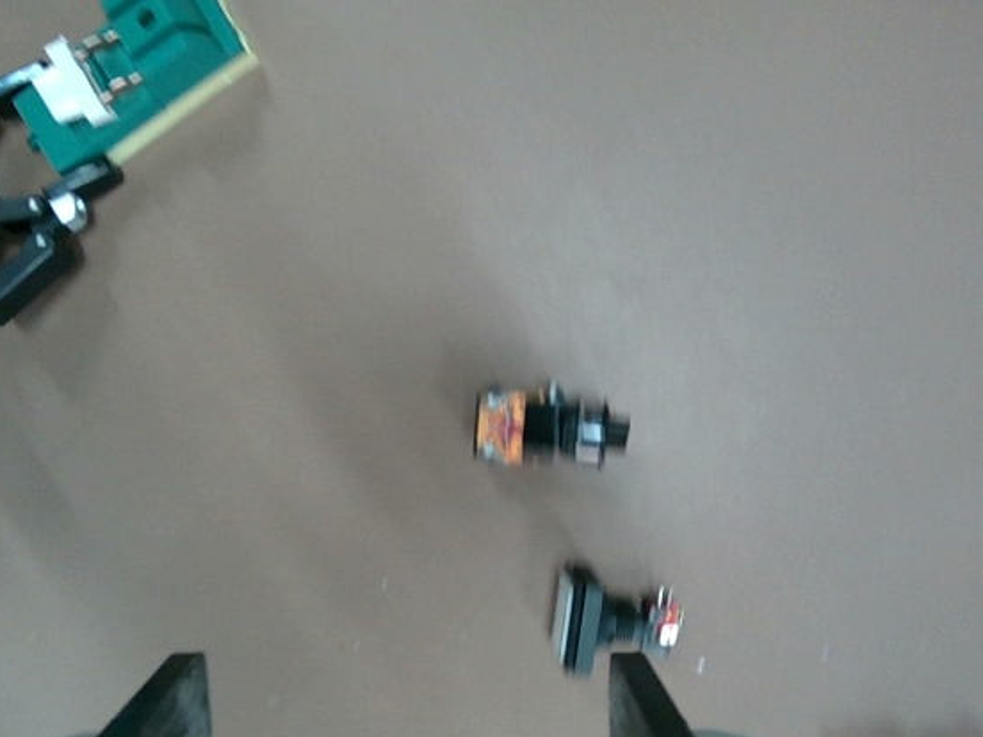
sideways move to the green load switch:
6.2 inches to the left
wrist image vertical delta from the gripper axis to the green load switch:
8.2 inches up
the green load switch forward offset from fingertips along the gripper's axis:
8.1 inches
